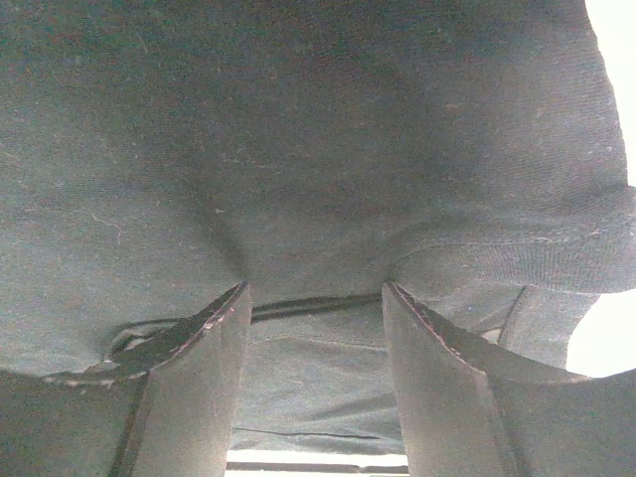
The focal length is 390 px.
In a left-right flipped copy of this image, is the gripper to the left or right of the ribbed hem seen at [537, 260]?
Right

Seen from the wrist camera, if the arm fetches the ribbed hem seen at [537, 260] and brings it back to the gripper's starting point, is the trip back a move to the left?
Yes

